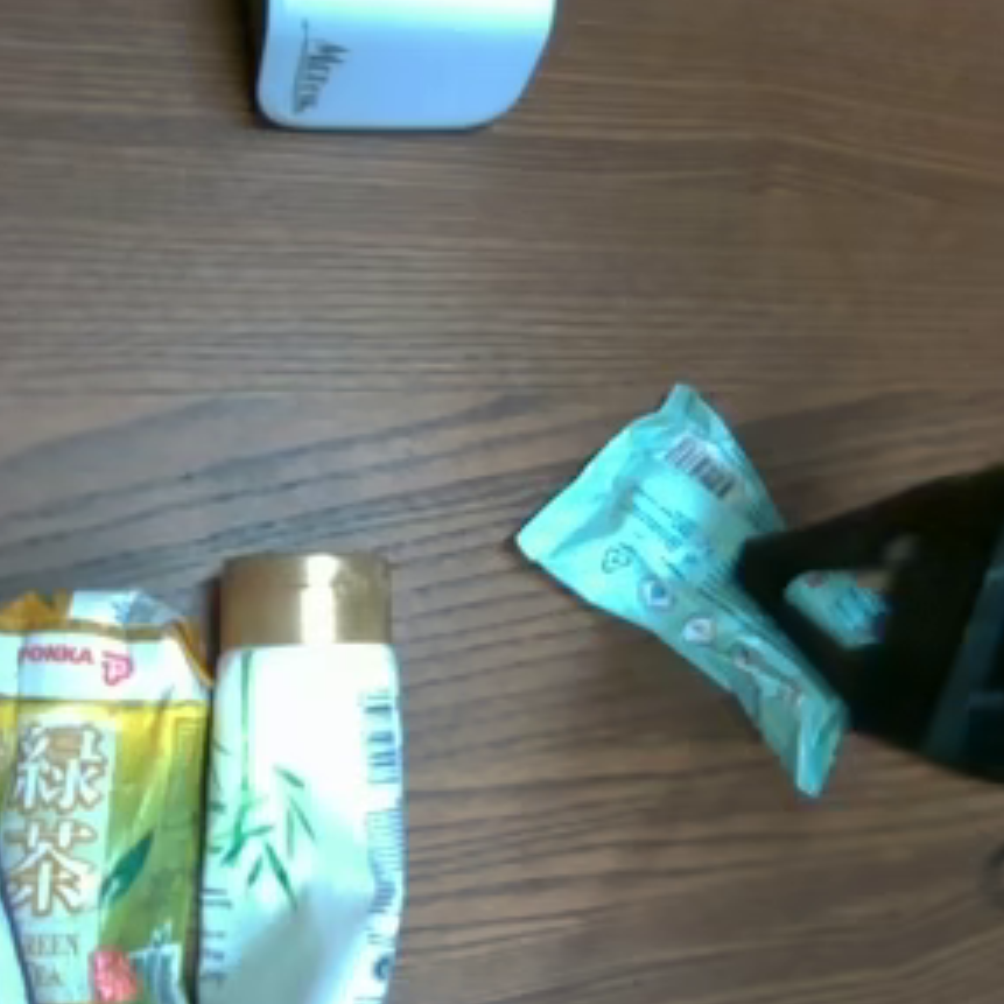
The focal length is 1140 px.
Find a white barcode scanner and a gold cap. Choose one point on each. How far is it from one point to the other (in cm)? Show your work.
White barcode scanner: pixel (400, 1), depth ≈ 32.8 cm
Gold cap: pixel (299, 599), depth ≈ 30.4 cm
Difference in the image plane ≈ 17.4 cm
Depth difference = 32.8 - 30.4 = 2.4 cm
Distance = √(difference in the image plane² + depth difference²) = √(17.4² + 2.4²) = 17.6 cm
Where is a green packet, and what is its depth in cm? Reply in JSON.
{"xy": [641, 529], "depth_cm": 37.9}
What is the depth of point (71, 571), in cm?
32.7
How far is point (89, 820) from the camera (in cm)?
27.6
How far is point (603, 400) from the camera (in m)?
0.399
